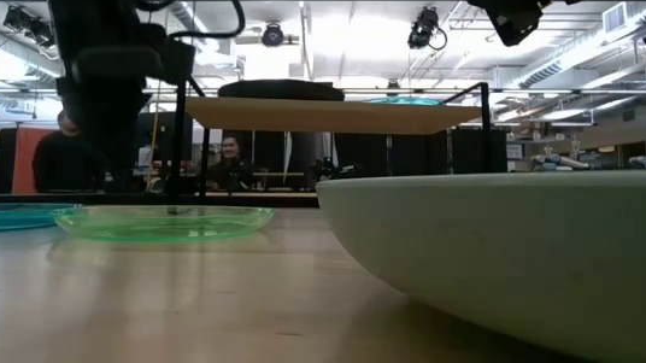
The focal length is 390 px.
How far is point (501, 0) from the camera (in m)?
0.34
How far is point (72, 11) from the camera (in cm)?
31.7
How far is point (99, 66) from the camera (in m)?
0.26
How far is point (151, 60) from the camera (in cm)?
28.3
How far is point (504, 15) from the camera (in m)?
0.34
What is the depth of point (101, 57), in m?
0.26
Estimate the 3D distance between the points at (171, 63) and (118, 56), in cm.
9.1
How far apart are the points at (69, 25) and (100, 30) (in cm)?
2.3
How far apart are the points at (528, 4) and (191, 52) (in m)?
0.31
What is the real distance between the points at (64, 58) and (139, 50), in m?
0.10
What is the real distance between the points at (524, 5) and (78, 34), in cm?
37.8
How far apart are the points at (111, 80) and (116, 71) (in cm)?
4.2
